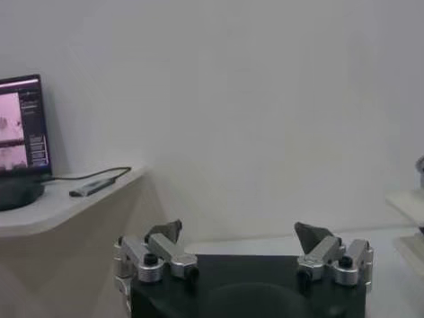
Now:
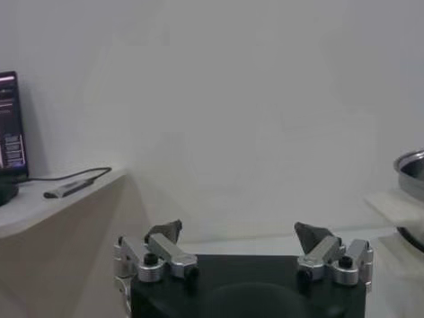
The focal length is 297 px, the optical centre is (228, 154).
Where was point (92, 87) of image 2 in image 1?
[112, 89]
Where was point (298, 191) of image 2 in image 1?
[315, 191]
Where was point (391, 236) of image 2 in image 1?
[412, 236]
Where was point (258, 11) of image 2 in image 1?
[275, 11]
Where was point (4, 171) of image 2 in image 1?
[29, 170]
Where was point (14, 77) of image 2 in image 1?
[38, 80]
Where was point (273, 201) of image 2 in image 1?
[290, 200]
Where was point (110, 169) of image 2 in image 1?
[131, 168]
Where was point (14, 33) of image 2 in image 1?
[38, 37]
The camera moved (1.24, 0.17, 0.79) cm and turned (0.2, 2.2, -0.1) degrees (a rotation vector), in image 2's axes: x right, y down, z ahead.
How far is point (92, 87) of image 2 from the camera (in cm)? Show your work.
In image 1: (112, 89)
Lens distortion: small
Without the rotation = (112, 89) rotated by (-0.2, -2.2, 0.1) degrees = (99, 89)
Shift in x = 99 - 92 = 7 px, too small to triangulate
Estimated depth: about 68.2 cm
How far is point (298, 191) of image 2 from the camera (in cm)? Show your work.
In image 1: (315, 191)
Lens distortion: small
Without the rotation = (315, 191) rotated by (-0.2, -2.2, 0.1) degrees = (303, 192)
Shift in x = 303 - 298 = 5 px, too small to triangulate
Estimated depth: about 67.7 cm
